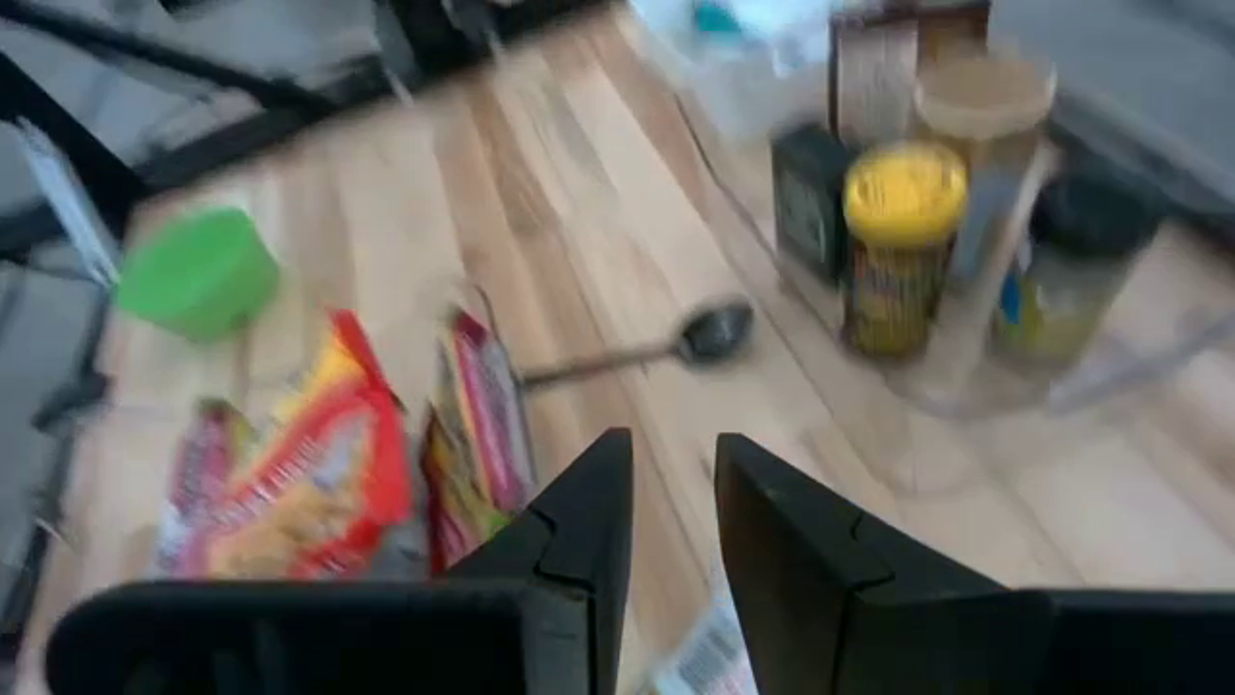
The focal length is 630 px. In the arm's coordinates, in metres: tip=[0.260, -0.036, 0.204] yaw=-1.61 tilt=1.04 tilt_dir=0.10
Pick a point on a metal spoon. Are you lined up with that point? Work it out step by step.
Metal spoon: pixel (709, 338)
Spot straight below the gripper: (756, 688)
Gap right in the picture ≈ -0.003 m
Gap up in the picture ≈ 0.181 m
Picture right, in the arm's axes = (cos(yaw), sin(yaw)) = (cos(-1.61), sin(-1.61)) = (-0.039, -0.999)
Picture up, in the arm's axes = (-sin(yaw), cos(yaw)) = (0.999, -0.039)
Move = gap right × picture right + gap up × picture up = -0.003 × (-0.039, -0.999) + 0.181 × (0.999, -0.039) = (0.181, -0.004) m
Goal = tip + move = (0.260, -0.036) + (0.181, -0.004) = (0.441, -0.040) m
Length of the move = √(0.181² + (-0.004)²) = 0.181 m
Lined up (within 0.02 m)? 0.181 ≥ 0.02, so no
